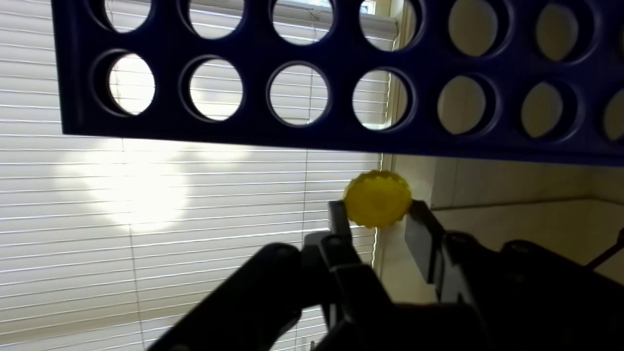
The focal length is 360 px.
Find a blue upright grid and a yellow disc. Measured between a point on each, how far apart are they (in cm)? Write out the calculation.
Blue upright grid: at (302, 139), depth ≈ 15.1 cm
Yellow disc: at (378, 199), depth ≈ 16.8 cm
Offset across the image ≈ 4.4 cm
Depth offset = 16.8 - 15.1 = 1.7 cm
Straight-line distance = √(offset across the image² + depth offset²) = √(4.4² + 1.7²) = 4.7 cm
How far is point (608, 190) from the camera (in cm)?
99.2
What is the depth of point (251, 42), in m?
0.143
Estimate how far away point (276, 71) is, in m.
0.146
